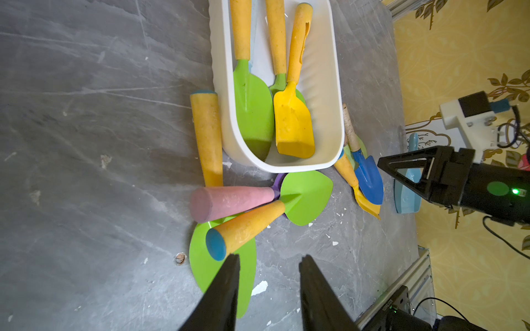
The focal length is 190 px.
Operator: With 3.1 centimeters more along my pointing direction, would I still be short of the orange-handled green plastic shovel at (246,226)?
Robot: yes
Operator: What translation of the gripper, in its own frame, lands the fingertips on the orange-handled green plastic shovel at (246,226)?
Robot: 1.7 centimeters left, 3.7 centimeters down, 6.2 centimeters forward
